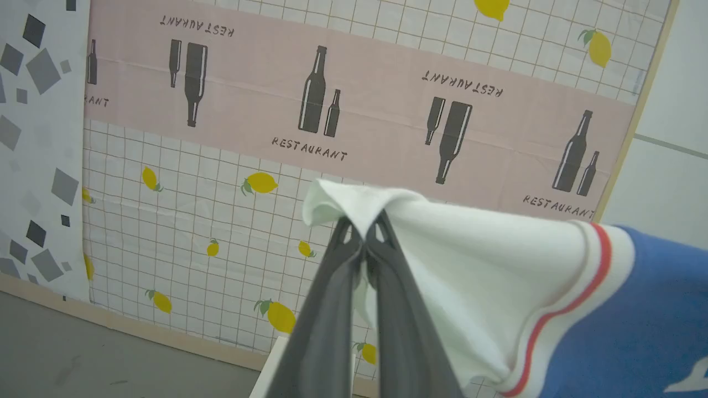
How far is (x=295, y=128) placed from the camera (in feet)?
1.99

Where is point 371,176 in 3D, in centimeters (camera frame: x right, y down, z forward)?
(4.3, -2.9, 62.1)

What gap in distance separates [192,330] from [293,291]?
335 millimetres

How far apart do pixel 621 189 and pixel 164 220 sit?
1259 mm

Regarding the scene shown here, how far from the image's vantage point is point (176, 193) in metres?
0.66

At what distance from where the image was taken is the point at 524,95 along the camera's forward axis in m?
0.57

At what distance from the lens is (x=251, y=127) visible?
612mm

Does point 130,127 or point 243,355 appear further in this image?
point 243,355

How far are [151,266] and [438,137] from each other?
807mm

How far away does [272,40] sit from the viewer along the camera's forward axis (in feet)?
1.87

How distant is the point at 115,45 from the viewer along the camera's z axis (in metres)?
0.59

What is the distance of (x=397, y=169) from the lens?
24.22 inches

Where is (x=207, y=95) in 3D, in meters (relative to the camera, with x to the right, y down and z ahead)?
(-0.326, -0.210, 0.602)

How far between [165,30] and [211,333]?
2.547 feet

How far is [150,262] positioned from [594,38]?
1.18 m

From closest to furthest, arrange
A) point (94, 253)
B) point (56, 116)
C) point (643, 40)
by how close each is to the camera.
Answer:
point (643, 40) < point (56, 116) < point (94, 253)

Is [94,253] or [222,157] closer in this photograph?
[222,157]

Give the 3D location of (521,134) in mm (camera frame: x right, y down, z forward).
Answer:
(373, -120, 586)

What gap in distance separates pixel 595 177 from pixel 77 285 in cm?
139.7

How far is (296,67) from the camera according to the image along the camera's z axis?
580mm

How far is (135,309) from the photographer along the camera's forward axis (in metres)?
0.74

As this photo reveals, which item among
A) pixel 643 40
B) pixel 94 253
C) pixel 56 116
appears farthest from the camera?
pixel 94 253

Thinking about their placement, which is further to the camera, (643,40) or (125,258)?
(125,258)
